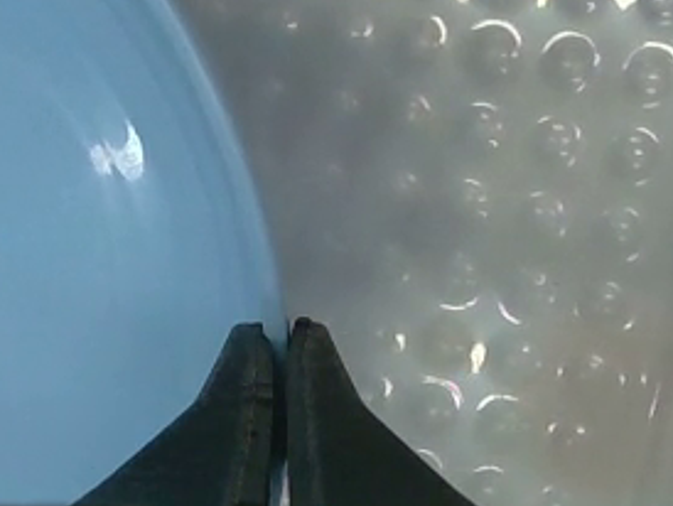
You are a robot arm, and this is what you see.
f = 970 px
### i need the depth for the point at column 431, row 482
Approximately 9 centimeters

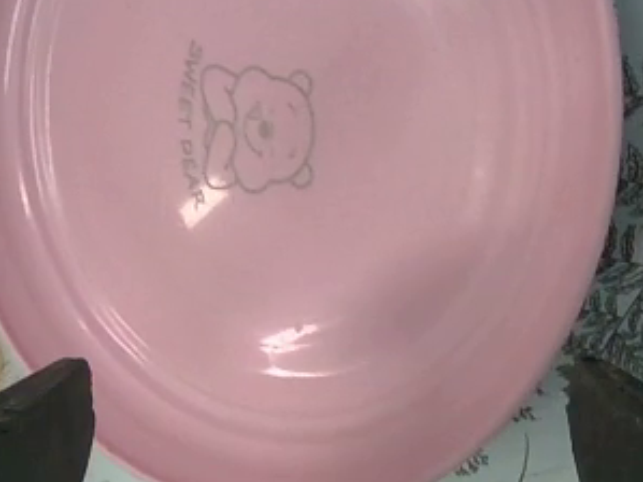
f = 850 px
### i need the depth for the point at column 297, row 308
Approximately 23 centimeters

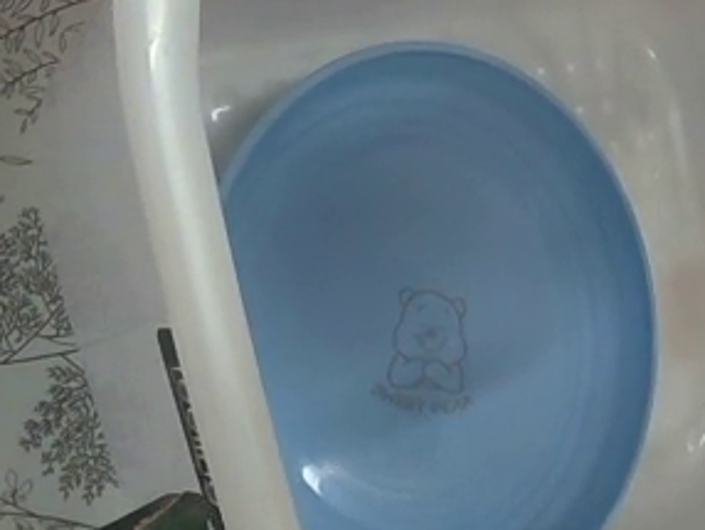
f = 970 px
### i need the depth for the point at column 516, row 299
Approximately 37 centimeters

